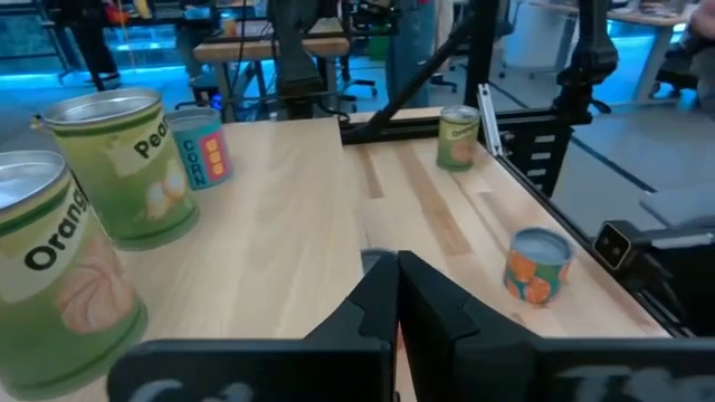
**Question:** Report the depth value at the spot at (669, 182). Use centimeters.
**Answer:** 232.8 cm

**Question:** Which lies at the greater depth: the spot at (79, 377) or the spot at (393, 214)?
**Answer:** The spot at (393, 214)

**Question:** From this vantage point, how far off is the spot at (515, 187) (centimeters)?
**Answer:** 59.4 cm

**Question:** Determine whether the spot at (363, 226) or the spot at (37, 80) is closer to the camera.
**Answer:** The spot at (363, 226)

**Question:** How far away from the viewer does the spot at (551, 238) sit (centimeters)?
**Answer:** 39.8 cm

